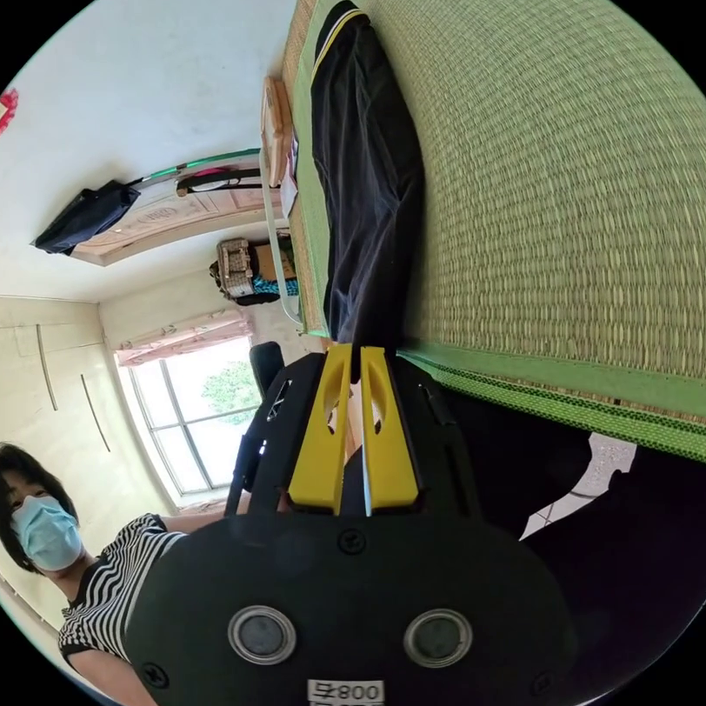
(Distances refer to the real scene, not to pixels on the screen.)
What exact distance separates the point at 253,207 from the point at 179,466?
3795 millimetres

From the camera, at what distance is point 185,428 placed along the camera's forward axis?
9.632 ft

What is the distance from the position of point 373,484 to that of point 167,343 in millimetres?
3349

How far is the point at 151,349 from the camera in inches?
97.62

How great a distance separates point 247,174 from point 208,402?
112.84 inches

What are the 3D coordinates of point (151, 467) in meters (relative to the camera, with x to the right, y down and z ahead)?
(-3.116, 1.757, 2.764)

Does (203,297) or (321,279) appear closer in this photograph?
(321,279)

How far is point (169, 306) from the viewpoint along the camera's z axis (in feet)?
8.053

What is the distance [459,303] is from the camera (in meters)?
0.142

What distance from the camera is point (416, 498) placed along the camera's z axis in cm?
6.1

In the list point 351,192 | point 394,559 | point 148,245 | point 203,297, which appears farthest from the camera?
point 203,297

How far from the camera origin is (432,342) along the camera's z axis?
6.80 inches

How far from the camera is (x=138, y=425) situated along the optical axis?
8.815 feet

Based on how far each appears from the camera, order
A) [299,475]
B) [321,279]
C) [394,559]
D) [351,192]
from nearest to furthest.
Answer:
[394,559], [299,475], [351,192], [321,279]

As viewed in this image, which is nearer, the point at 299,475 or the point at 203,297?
the point at 299,475

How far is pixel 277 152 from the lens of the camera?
23.53 inches

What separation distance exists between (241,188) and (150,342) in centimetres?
244.2

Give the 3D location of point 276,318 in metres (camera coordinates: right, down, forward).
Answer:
(-0.895, -0.402, 2.772)

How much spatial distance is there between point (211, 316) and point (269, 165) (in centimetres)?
222.2

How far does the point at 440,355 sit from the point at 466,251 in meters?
0.071

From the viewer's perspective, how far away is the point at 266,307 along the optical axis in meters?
2.709

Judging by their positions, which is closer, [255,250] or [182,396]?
[255,250]

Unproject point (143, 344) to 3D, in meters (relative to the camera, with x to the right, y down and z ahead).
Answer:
(-2.606, -0.107, 2.388)
